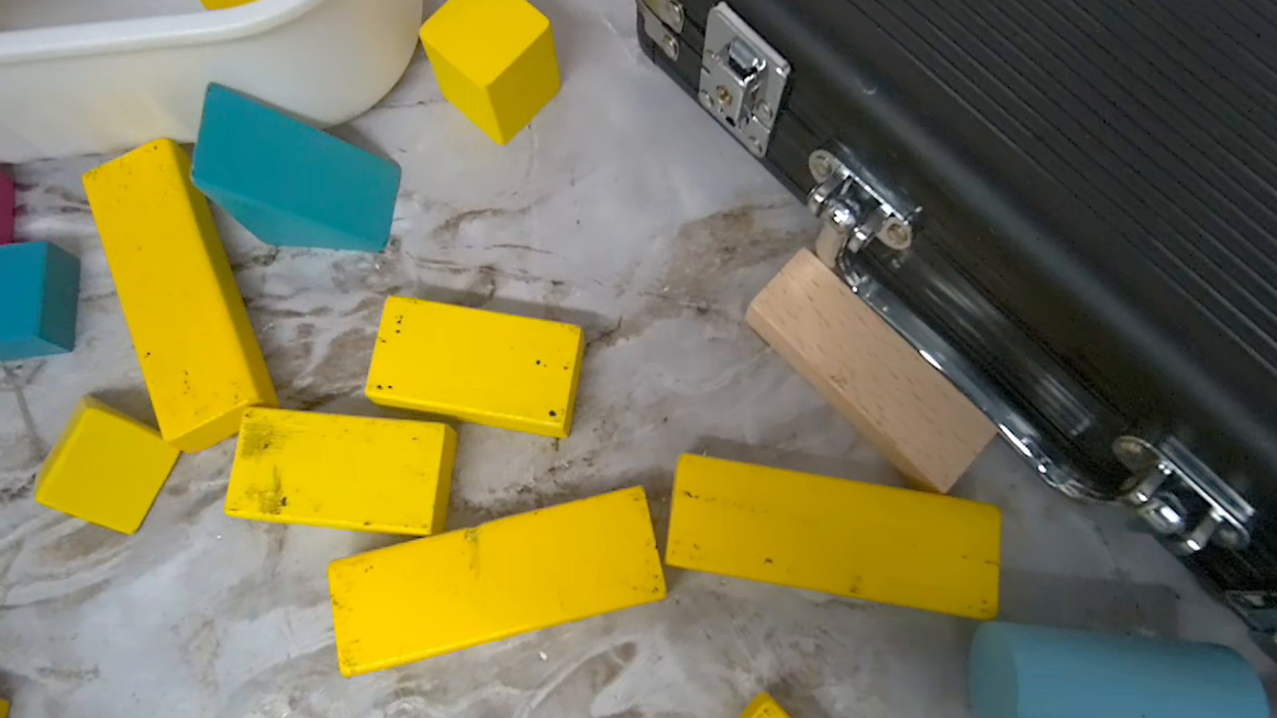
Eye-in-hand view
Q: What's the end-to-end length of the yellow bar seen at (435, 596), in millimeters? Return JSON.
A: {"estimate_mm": 90}
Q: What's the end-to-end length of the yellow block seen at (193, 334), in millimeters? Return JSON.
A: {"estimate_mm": 93}
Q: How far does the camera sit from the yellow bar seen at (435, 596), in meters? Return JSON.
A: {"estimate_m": 0.203}
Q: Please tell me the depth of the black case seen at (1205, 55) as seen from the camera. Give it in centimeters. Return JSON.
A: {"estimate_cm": 18.2}
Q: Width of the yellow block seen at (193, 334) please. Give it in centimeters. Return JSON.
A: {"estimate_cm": 3.3}
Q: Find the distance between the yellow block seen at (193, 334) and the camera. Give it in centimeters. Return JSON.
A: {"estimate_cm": 22.1}
